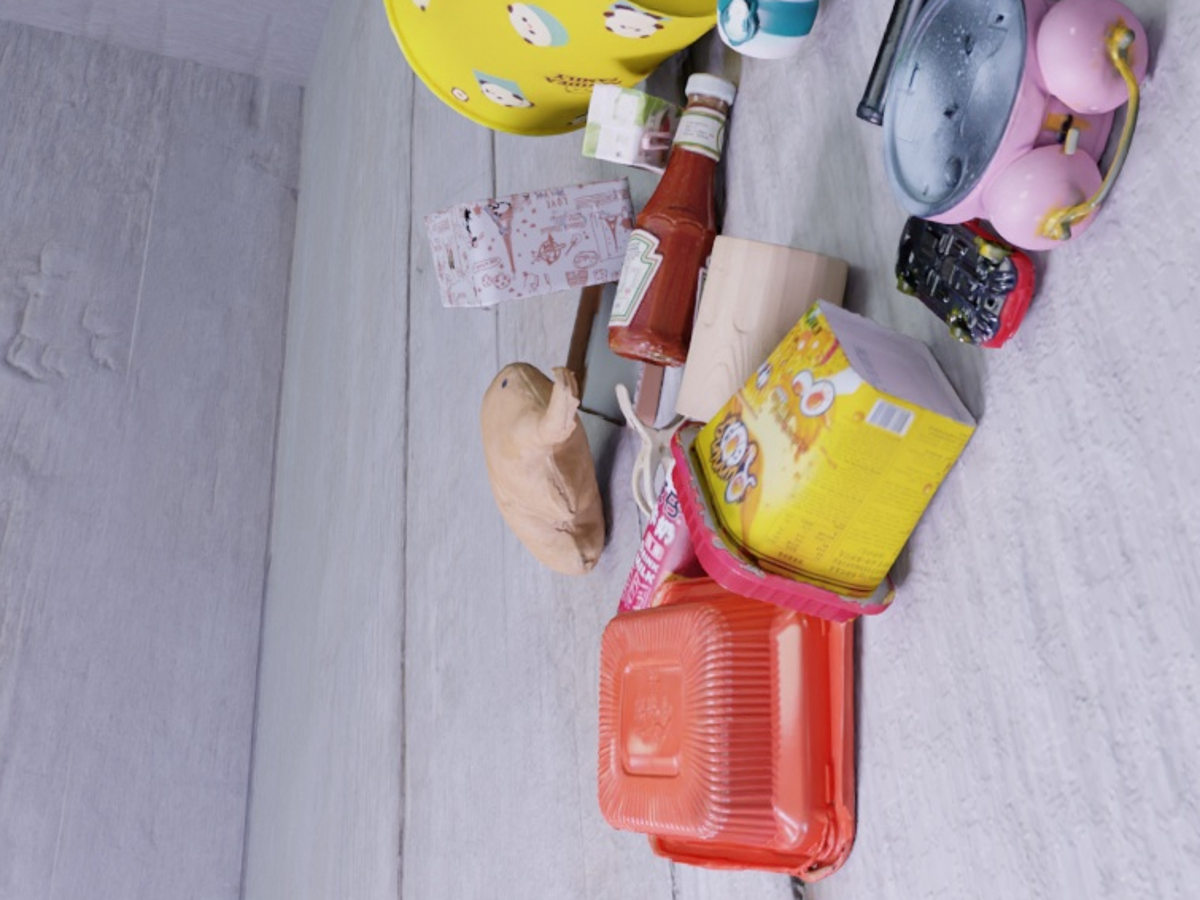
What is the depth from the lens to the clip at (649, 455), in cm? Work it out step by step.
Edges: (620, 383), (643, 526)
Real span across the view ≈ 10.0 cm
Apparent span = sqrt((643 - 620)^2 + (526 - 383)^2) = 145 px
Focal length ≈ 1460 px
Depth = focal length * real span / apparent span = 1460 * 10.0 / 145 = 100.7 cm
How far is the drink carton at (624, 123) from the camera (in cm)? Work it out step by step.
Edges: (586, 117), (673, 136)
Real span across the view ≈ 6.5 cm
Apparent span = sqrt((673 - 586)^2 + (136 - 117)^2) = 89 px
Depth = focal length * real span / apparent span = 1460 * 6.5 / 89 = 106.6 cm
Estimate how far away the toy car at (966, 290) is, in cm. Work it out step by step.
Edges: (900, 237), (1024, 317)
Real span across the view ≈ 7.1 cm
Apparent span = sqrt((1024 - 900)^2 + (317 - 237)^2) = 148 px
Depth = focal length * real span / apparent span = 1460 * 7.1 / 148 = 70.0 cm
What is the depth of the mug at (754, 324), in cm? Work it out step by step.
Edges: (745, 238), (704, 421)
Real span across the view ≈ 10.9 cm
Apparent span = sqrt((745 - 704)^2 + (421 - 238)^2) = 188 px
Depth = focal length * real span / apparent span = 1460 * 10.9 / 188 = 84.6 cm
